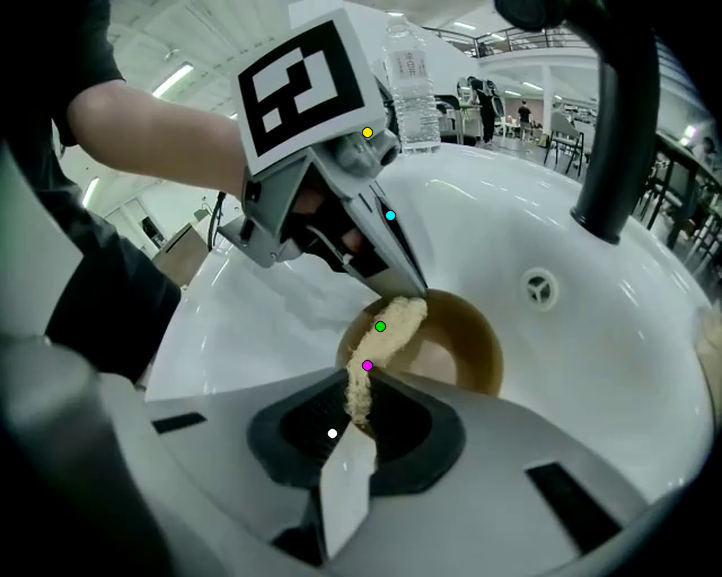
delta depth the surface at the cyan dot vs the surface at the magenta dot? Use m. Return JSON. {"estimate_m": 0.029}
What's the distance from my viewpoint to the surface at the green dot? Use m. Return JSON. {"estimate_m": 0.114}
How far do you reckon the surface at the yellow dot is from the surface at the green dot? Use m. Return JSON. {"estimate_m": 0.124}
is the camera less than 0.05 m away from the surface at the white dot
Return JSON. {"estimate": false}
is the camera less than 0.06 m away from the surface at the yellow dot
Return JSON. {"estimate": false}
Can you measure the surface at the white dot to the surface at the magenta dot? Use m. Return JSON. {"estimate_m": 0.047}
